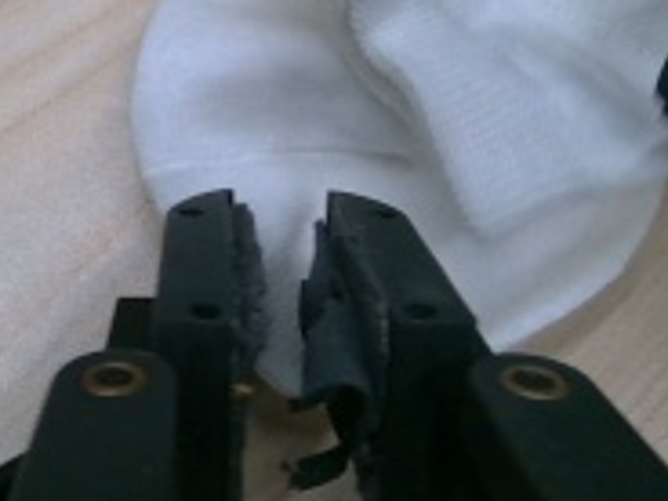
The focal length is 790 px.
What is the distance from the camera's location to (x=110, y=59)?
0.416ft

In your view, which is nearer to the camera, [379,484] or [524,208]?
[379,484]

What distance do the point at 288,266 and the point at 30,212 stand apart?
44 millimetres

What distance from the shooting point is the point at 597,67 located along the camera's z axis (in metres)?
0.117

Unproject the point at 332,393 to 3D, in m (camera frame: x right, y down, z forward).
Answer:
(-0.001, 0.014, 0.081)

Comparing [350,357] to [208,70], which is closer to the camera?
[350,357]

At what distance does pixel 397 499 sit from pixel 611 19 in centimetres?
8.2

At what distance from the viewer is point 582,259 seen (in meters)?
0.109

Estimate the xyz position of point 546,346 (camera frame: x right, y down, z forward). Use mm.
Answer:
(27, 12, 107)

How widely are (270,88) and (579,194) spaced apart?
0.043 meters

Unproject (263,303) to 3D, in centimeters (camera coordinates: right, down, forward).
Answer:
(-0.9, 0.6, 9.2)

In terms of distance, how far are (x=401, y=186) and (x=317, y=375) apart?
0.114 ft

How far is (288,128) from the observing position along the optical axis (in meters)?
0.107

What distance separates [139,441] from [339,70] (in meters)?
0.066

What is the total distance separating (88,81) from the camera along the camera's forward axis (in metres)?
0.125

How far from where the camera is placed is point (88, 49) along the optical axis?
0.127m

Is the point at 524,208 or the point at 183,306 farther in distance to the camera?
the point at 524,208

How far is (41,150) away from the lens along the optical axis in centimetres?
12.0

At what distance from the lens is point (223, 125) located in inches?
4.19

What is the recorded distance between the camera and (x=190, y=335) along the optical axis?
72 mm

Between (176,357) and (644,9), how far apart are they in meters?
0.093
